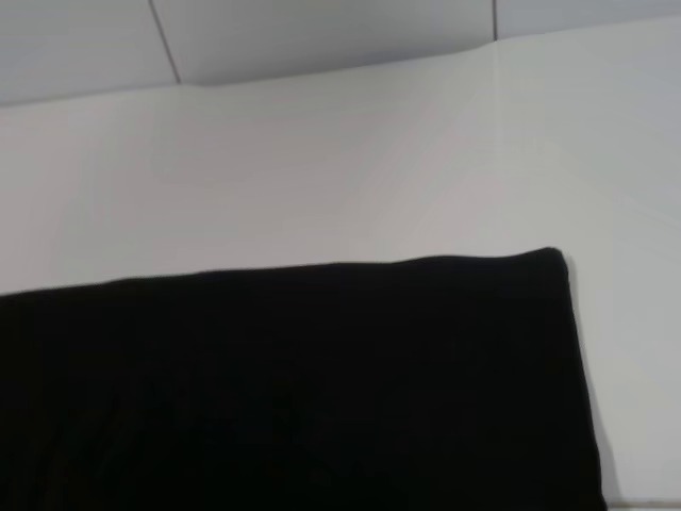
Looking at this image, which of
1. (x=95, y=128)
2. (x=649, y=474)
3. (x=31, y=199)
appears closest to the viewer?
(x=649, y=474)

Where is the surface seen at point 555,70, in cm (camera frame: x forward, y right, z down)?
(66.2, 21.3, -19.0)

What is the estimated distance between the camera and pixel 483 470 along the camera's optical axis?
1.017 ft

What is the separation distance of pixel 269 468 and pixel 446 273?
0.18m

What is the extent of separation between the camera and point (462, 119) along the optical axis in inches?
24.38

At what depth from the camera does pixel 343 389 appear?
0.37m

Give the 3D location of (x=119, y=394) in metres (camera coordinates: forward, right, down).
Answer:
(0.401, -0.140, 0.085)

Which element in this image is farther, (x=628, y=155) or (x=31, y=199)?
(x=31, y=199)

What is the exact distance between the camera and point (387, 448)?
330mm

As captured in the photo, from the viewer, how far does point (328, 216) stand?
526mm

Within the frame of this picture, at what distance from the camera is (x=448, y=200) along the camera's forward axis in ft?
1.68

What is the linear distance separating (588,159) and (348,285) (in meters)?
0.23

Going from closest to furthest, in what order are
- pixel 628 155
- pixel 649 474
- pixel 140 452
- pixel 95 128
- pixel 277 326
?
pixel 649 474
pixel 140 452
pixel 277 326
pixel 628 155
pixel 95 128

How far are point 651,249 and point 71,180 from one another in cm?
55.8

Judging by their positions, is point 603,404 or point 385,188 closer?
point 603,404

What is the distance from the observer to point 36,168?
72.7cm

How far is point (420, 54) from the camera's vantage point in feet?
2.50

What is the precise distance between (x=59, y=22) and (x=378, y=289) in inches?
25.22

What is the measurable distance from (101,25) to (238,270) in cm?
51.0

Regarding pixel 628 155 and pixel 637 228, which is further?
pixel 628 155

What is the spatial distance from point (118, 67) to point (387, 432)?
702 mm

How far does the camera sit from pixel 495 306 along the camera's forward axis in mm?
399

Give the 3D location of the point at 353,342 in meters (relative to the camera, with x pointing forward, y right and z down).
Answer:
(0.398, 0.004, 0.053)
